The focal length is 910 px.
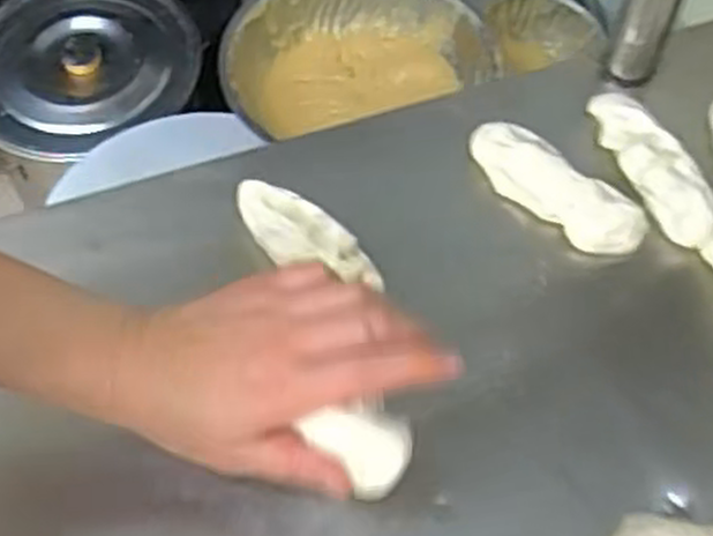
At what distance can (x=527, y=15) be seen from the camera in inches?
45.64

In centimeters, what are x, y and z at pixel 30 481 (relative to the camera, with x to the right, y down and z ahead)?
(-21.1, 13.8, 59.5)

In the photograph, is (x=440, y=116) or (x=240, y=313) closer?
(x=240, y=313)

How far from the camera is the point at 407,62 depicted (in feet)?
3.73

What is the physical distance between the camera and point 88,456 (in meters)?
0.61

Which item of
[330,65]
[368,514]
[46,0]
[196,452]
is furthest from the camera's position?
[46,0]

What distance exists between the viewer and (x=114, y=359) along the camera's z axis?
39.9 cm

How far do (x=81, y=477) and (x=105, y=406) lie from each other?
21.9cm

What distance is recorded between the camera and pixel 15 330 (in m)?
0.38

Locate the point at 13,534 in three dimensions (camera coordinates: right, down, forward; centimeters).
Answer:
(-22.0, 17.1, 59.1)

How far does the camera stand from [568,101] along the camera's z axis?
0.64 meters

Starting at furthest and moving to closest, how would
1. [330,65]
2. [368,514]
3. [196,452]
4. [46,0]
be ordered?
[46,0] → [330,65] → [368,514] → [196,452]

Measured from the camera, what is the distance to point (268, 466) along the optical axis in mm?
406

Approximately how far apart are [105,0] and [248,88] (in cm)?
31.4

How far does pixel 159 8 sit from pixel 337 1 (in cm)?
30.1

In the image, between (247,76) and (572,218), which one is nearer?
(572,218)

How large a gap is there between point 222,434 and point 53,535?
0.25 meters

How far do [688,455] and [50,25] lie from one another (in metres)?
1.08

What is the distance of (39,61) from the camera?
1259mm

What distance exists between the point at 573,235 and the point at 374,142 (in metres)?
0.15

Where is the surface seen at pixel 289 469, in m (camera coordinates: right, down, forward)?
(-0.030, 0.089, 0.404)

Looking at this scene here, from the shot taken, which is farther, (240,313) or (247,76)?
(247,76)

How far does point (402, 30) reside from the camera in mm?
1145
